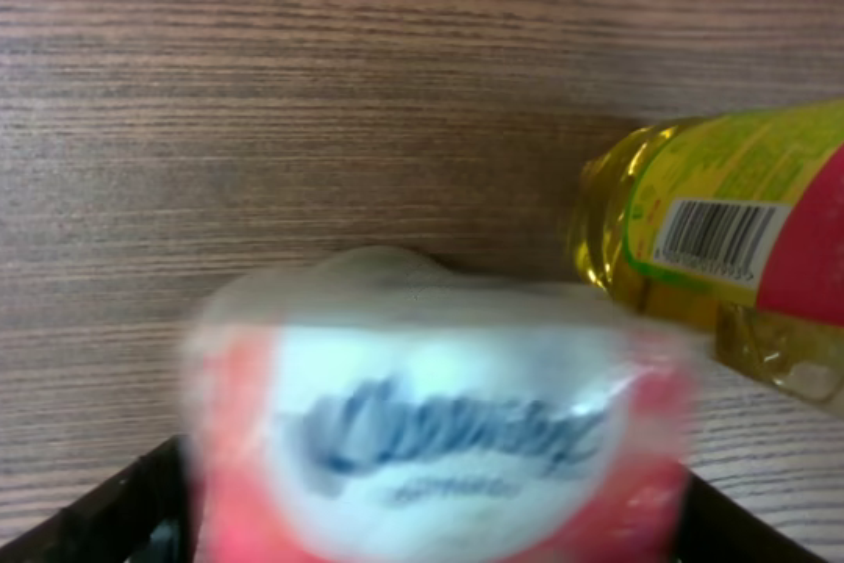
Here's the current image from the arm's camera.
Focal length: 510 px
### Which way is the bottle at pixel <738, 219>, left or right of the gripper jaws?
Right

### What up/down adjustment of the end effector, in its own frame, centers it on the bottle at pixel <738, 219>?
Up 0.039 m

